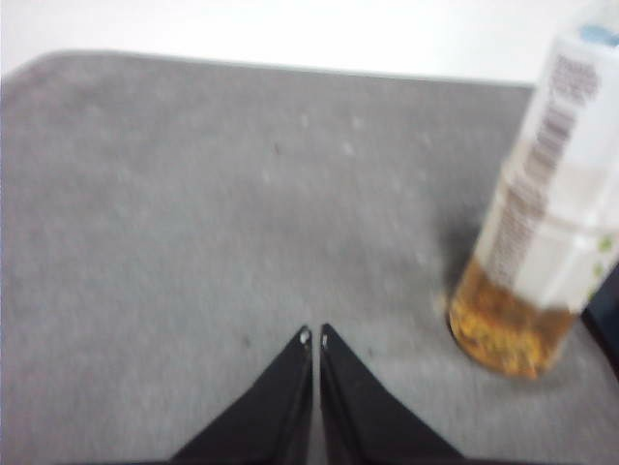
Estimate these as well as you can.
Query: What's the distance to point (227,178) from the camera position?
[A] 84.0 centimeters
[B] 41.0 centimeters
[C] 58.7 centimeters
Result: [B] 41.0 centimeters
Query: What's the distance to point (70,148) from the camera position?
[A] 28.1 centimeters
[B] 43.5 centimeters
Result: [B] 43.5 centimeters
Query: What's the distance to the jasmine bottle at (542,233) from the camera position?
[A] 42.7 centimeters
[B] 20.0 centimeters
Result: [B] 20.0 centimeters
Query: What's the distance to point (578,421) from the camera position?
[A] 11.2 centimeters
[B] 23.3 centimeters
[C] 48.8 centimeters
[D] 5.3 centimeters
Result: [B] 23.3 centimeters
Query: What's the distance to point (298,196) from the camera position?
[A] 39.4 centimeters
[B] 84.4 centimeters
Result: [A] 39.4 centimeters
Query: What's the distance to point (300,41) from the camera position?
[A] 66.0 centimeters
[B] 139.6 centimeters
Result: [A] 66.0 centimeters
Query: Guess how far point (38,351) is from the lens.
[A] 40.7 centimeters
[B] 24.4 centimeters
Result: [B] 24.4 centimeters
